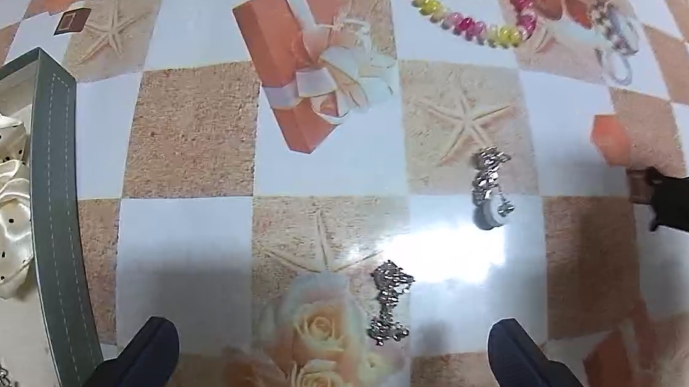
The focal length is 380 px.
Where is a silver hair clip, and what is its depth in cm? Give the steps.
Location: (391, 281)
Endpoints: (388, 339), (393, 262)
Apparent size = √((393 − 388)² + (339 − 262)²) = 77 px
Physical size ≈ 3.1 cm
Distance = focal length × physical size / apparent size = 380 × 3.1 / 77 = 15.3 cm
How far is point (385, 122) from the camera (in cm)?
16.1
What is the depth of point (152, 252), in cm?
14.9
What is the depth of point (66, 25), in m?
0.17
